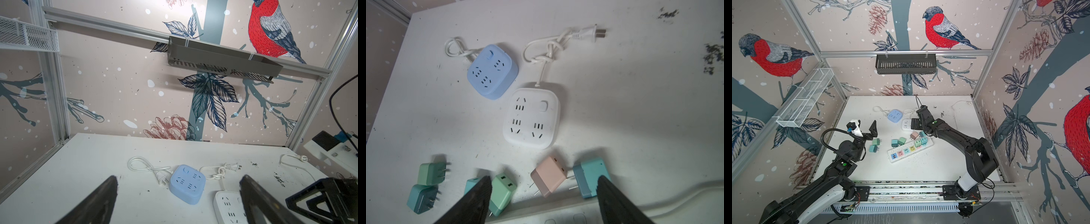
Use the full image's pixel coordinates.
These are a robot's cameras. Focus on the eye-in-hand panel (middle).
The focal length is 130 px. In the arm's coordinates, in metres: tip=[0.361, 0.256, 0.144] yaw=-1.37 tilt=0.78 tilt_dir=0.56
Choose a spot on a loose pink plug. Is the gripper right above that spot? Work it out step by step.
Loose pink plug: at (549, 178)
Where the gripper would land: (568, 161)
Offset right in the image ≈ -0.026 m
Offset up in the image ≈ -0.020 m
Image right, in the arm's axes = (cos(yaw), sin(yaw)) = (cos(-1.37), sin(-1.37)) = (0.199, -0.980)
Image up, in the arm's axes = (-sin(yaw), cos(yaw)) = (0.980, 0.199)
Move = offset right × image right + offset up × image up = -0.026 × (0.199, -0.980) + (-0.020) × (0.980, 0.199) = (-0.025, 0.021) m
Target = tip + move = (0.361, 0.256) + (-0.025, 0.021) = (0.336, 0.277) m
Distance to move = √((-0.025)² + 0.021²) = 0.033 m
Lined up (within 0.02 m)? 0.033 ≥ 0.02, so no
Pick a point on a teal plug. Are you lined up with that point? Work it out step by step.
Teal plug: at (589, 176)
Where the gripper would land: (568, 161)
Offset right in the image ≈ 0.033 m
Offset up in the image ≈ -0.015 m
Image right, in the arm's axes = (cos(yaw), sin(yaw)) = (cos(-1.37), sin(-1.37)) = (0.199, -0.980)
Image up, in the arm's axes = (-sin(yaw), cos(yaw)) = (0.980, 0.199)
Move = offset right × image right + offset up × image up = 0.033 × (0.199, -0.980) + (-0.015) × (0.980, 0.199) = (-0.008, -0.035) m
Target = tip + move = (0.361, 0.256) + (-0.008, -0.035) = (0.353, 0.221) m
Distance to move = √((-0.008)² + (-0.035)²) = 0.036 m
Lined up (within 0.02 m)? 0.036 ≥ 0.02, so no
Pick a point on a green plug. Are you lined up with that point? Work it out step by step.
Green plug: at (502, 190)
Where the gripper would land: (568, 161)
Offset right in the image ≈ -0.106 m
Offset up in the image ≈ -0.044 m
Image right, in the arm's axes = (cos(yaw), sin(yaw)) = (cos(-1.37), sin(-1.37)) = (0.199, -0.980)
Image up, in the arm's axes = (-sin(yaw), cos(yaw)) = (0.980, 0.199)
Move = offset right × image right + offset up × image up = -0.106 × (0.199, -0.980) + (-0.044) × (0.980, 0.199) = (-0.064, 0.095) m
Target = tip + move = (0.361, 0.256) + (-0.064, 0.095) = (0.297, 0.351) m
Distance to move = √((-0.064)² + 0.095²) = 0.115 m
Lined up (within 0.02 m)? 0.115 ≥ 0.02, so no
